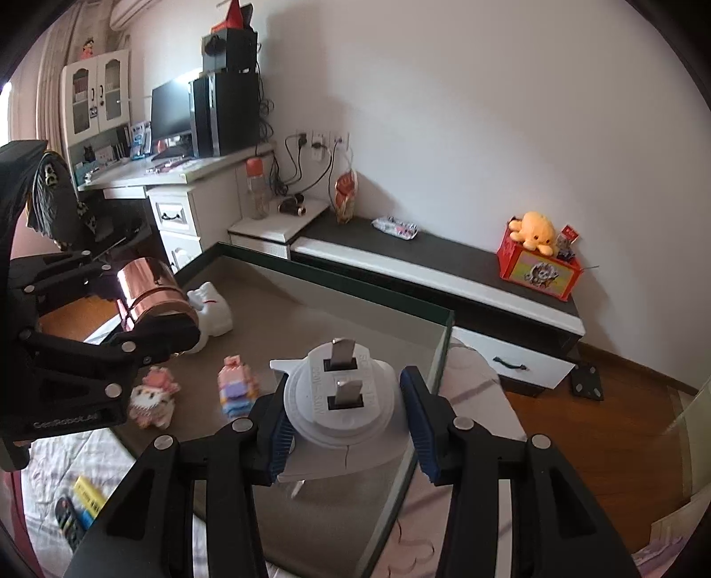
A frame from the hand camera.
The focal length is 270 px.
Distance of the wall sockets @ (318, 142) from the lens?
Options: 24.4 cm | 50.5 cm | 104.7 cm | 11.8 cm
104.7 cm
need distance the wall sockets @ (318, 142) to the monitor @ (171, 109)
Options: 89.5 cm | 184.6 cm | 380.6 cm | 43.4 cm
89.5 cm
How long would a straight line from the long low cabinet @ (445, 276) to the red box @ (540, 267) be?
Options: 38.8 cm | 22.2 cm
38.8 cm
I'm trying to tell which is farther from the camera, the surface at (226, 332) or the white desk @ (178, 178).
Options: the white desk @ (178, 178) | the surface at (226, 332)
the white desk @ (178, 178)
What's the distance to the surface at (286, 170) from the camera position?
Options: 240.8 cm | 494.9 cm | 117.2 cm
117.2 cm
